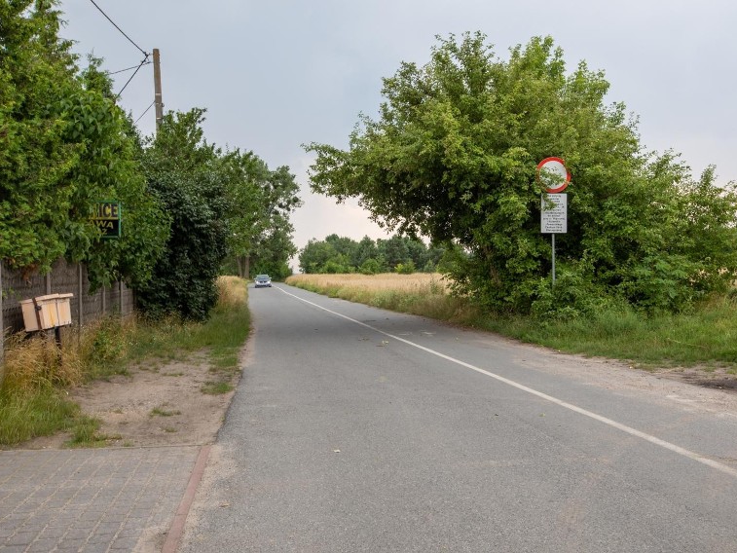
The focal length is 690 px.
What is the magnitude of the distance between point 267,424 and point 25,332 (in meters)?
3.86

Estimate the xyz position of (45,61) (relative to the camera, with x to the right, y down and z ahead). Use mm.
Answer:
(-4788, -3183, 10311)

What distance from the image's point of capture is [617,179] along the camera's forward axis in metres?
16.2

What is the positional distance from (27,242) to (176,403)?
8.92 feet

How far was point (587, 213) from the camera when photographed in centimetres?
1682

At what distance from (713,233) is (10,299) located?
14650 millimetres

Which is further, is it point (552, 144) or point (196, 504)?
point (552, 144)

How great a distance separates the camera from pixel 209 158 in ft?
77.7

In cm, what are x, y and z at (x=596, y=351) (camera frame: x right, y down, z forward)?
(431, 143, 1292)

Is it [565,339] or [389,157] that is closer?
[565,339]

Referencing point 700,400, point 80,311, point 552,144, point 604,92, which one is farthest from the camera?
point 604,92

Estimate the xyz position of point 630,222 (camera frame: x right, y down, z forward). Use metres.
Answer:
(6.08, -1.25, 15.84)

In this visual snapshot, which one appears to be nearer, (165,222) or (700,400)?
(700,400)

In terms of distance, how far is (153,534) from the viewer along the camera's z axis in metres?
4.34

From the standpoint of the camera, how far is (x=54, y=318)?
30.7 ft

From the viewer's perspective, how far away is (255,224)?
24.7 m

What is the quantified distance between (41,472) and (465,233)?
15371mm

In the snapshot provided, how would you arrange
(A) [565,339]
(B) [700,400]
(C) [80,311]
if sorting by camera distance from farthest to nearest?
(A) [565,339] → (C) [80,311] → (B) [700,400]

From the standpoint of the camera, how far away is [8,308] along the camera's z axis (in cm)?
907

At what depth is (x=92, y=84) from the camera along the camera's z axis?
11.5 metres

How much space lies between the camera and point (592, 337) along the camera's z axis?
1414cm

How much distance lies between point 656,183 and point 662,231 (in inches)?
44.4

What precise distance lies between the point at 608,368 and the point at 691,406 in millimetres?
3181
